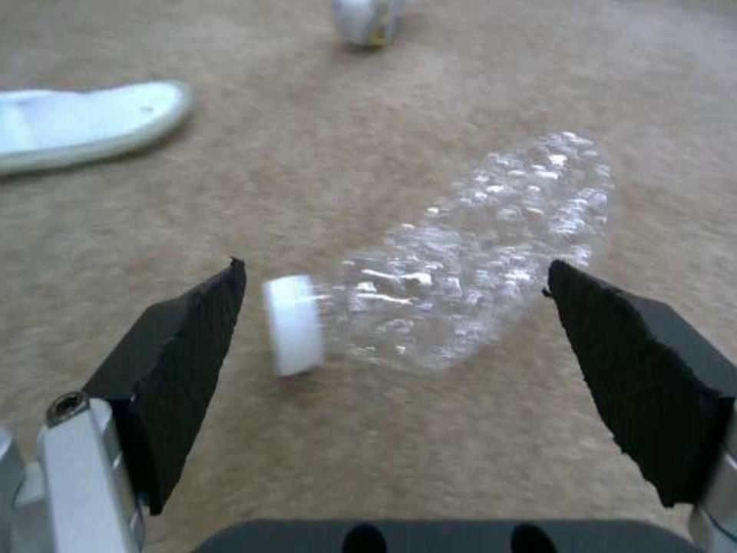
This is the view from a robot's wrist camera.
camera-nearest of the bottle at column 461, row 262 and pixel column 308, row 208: The bottle at column 461, row 262
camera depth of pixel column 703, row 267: 230 mm
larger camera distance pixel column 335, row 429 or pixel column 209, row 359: Pixel column 335, row 429
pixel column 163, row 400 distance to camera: 76 mm
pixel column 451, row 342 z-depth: 192 mm
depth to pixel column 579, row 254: 218 mm
